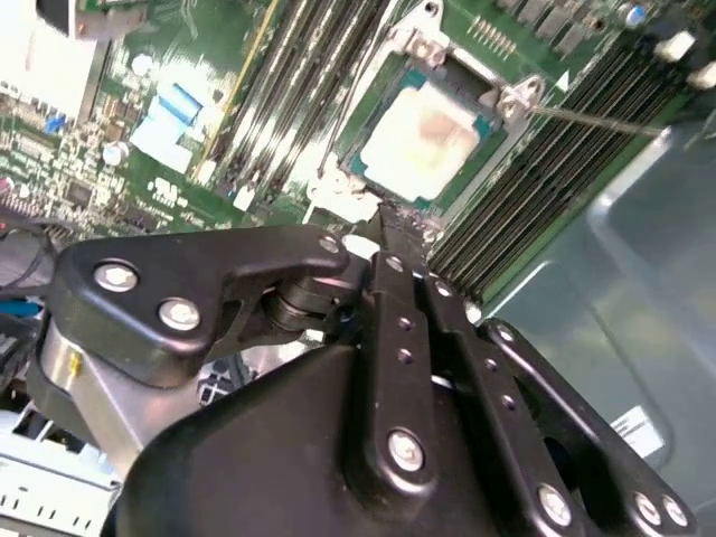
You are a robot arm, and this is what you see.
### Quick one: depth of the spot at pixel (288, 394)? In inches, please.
2.7 in

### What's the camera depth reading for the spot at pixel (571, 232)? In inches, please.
8.9 in

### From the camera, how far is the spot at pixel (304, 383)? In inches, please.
2.9 in

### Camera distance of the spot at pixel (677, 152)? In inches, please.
7.6 in

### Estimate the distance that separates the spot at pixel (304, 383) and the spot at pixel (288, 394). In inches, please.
0.2 in

